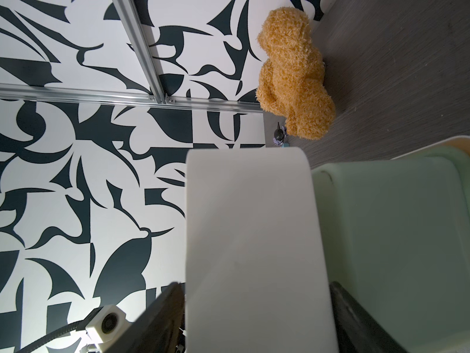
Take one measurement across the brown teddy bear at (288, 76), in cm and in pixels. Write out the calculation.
Real span ≈ 16.6 cm
Edges: (258, 84), (324, 67)
Apparent span = √((324 − 258)² + (84 − 67)²) = 68 px
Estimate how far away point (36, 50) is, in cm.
49.9
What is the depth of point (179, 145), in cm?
77.9
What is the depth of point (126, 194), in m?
0.705
